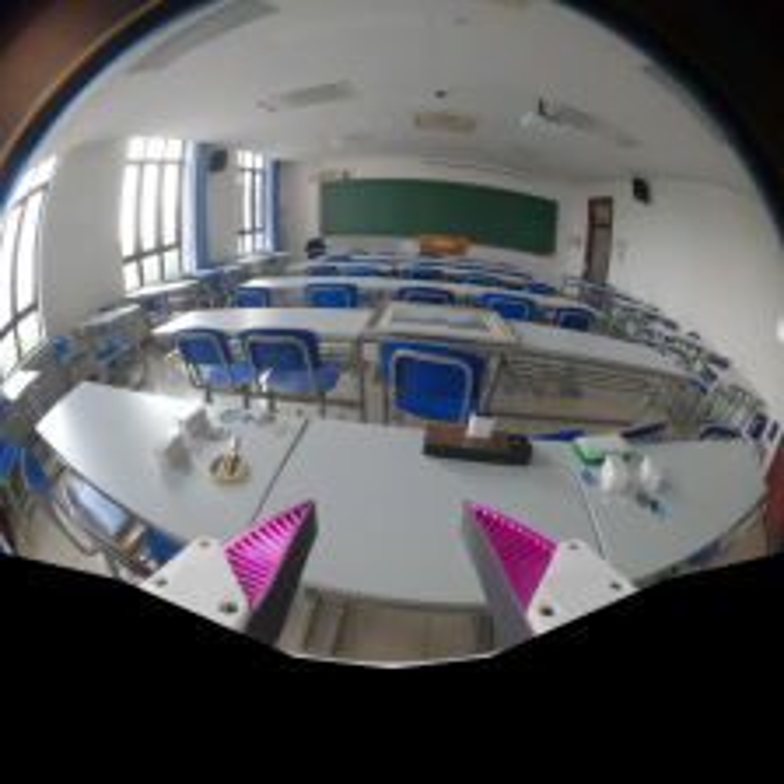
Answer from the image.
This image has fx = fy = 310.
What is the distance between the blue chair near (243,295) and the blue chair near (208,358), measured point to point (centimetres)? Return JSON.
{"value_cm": 89.3}

